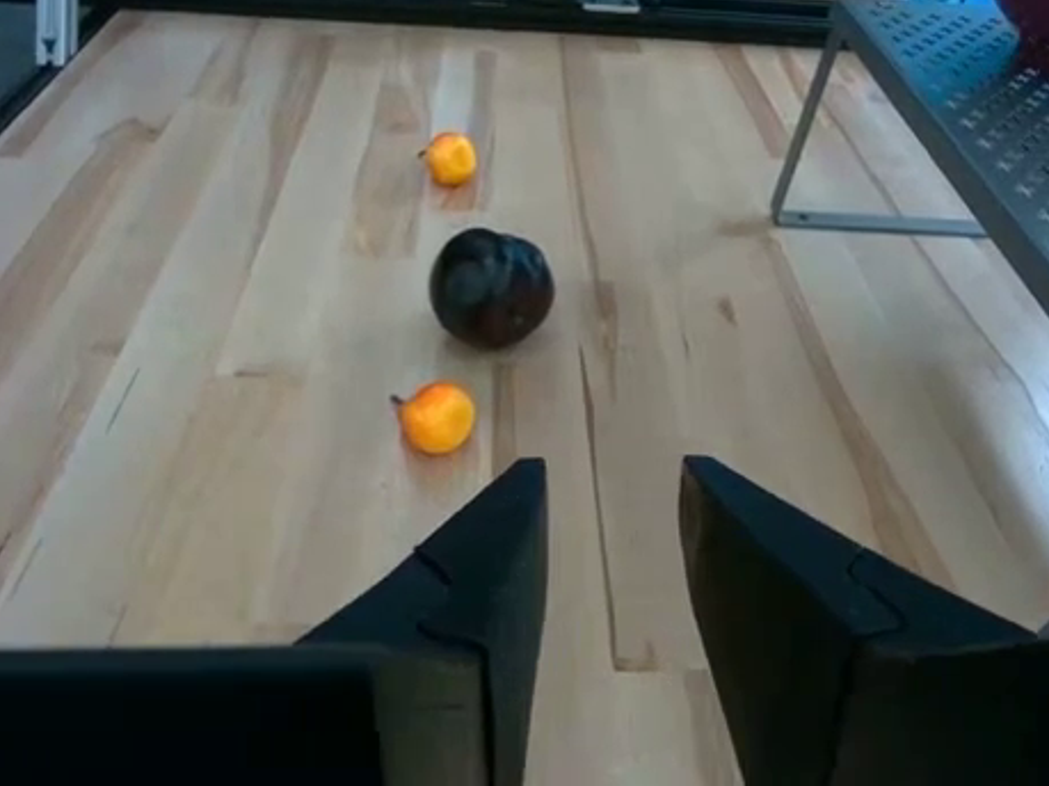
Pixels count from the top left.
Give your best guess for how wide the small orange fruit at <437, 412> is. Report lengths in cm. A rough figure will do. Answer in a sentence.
A gripper closing on the small orange fruit at <437, 412> needs an opening of about 3 cm.
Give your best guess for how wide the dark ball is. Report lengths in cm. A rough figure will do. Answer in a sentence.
A gripper closing on the dark ball needs an opening of about 6 cm.
